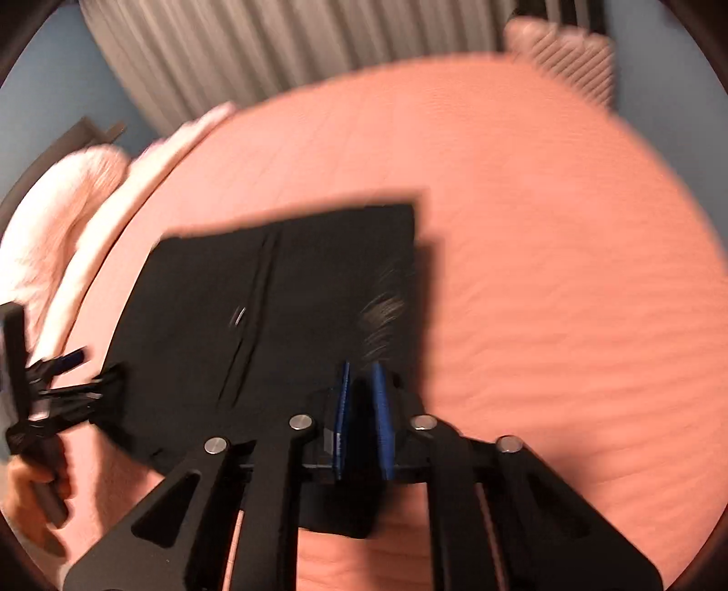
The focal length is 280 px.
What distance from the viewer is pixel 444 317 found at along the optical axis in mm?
176

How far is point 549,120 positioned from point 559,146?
0.331ft

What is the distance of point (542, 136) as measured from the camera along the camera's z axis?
10.94 inches

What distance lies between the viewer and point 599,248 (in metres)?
0.168

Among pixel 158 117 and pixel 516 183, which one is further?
pixel 158 117

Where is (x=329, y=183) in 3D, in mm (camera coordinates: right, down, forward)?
(-40, -132, 305)

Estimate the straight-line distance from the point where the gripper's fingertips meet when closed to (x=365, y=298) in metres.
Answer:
0.045

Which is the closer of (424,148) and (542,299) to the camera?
(542,299)

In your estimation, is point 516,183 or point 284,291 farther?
point 516,183

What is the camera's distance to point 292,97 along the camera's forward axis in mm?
735

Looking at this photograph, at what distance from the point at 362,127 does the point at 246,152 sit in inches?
9.97

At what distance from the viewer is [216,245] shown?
0.786 feet

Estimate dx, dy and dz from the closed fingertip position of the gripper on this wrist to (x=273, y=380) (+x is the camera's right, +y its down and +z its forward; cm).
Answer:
(-5.2, 1.0, 1.9)

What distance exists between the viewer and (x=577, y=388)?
12.4 cm

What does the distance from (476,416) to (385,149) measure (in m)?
0.316

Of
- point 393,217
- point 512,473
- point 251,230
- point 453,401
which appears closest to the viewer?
point 512,473

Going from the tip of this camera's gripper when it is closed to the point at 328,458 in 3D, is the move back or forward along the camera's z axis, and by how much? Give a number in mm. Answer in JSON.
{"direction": "back", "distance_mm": 65}

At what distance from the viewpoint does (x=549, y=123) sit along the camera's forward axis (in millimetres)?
296

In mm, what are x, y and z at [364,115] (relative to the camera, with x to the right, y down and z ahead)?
(-1, -325, 427)

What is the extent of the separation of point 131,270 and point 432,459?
1.690ft

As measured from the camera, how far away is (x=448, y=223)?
221 millimetres

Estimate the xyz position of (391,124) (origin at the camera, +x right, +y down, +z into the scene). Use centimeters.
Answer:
(4.1, -26.6, 37.3)

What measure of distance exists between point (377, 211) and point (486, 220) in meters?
0.096

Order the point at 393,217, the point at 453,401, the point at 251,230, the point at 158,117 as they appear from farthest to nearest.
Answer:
1. the point at 158,117
2. the point at 251,230
3. the point at 393,217
4. the point at 453,401

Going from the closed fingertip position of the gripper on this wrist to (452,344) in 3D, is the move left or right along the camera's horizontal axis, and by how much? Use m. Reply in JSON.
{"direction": "right", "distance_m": 0.052}

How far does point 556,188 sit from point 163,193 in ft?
2.570

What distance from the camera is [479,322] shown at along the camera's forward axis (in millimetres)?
167
